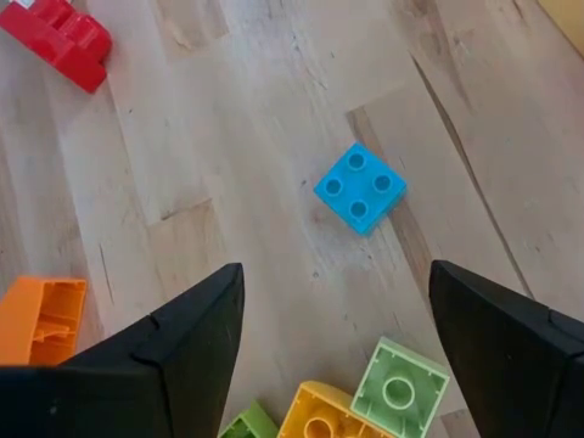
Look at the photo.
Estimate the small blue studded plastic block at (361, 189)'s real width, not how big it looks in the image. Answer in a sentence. Side to side, the width of the small blue studded plastic block at (361, 189) is about 33 mm.
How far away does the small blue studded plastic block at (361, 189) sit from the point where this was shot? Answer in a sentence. The camera sees the small blue studded plastic block at (361, 189) at a depth of 184 mm.
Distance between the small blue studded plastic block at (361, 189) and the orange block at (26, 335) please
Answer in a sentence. The direct distance between the small blue studded plastic block at (361, 189) and the orange block at (26, 335) works out to 191 mm.
